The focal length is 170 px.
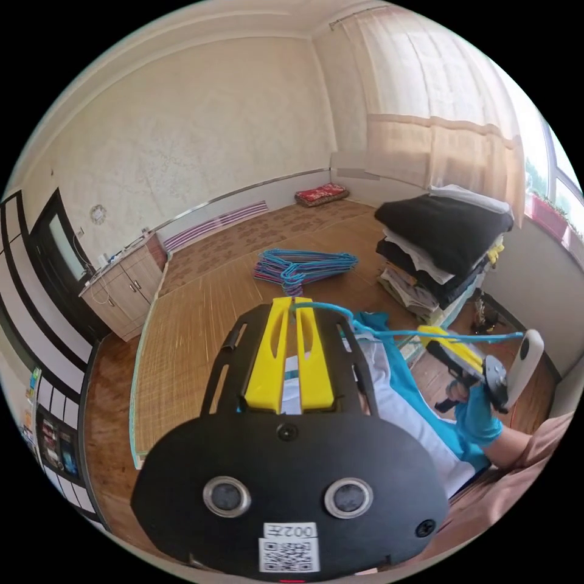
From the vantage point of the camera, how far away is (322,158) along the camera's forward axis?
5.758ft

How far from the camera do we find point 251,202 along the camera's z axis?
1.762 metres

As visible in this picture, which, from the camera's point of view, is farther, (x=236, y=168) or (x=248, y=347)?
(x=236, y=168)

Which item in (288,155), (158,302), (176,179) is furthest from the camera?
(288,155)

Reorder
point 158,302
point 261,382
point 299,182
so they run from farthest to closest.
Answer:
1. point 299,182
2. point 158,302
3. point 261,382

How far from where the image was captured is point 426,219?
1.139 ft

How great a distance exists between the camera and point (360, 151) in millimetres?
1363

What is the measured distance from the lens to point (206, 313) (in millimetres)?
764

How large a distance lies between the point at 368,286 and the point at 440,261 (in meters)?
0.366

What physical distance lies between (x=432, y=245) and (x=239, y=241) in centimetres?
134.3

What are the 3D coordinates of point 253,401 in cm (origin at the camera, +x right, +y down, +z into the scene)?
(-1.6, 4.2, 6.0)

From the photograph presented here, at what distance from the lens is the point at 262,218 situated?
5.700ft

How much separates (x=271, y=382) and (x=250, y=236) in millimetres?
1478

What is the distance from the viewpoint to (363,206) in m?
1.474

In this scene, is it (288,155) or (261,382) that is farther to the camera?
(288,155)

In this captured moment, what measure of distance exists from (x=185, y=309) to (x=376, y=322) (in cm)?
90.8

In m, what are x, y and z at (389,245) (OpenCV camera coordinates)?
(0.334, -0.179, 0.535)

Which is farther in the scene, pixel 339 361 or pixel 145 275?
pixel 145 275

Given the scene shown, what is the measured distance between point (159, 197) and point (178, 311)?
4.660 feet

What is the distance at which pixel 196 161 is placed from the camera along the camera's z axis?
1251 mm

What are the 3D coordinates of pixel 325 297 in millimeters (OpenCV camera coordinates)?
(129, 5, 691)

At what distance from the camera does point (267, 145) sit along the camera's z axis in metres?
1.442

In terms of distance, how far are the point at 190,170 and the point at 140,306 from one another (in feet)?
5.022
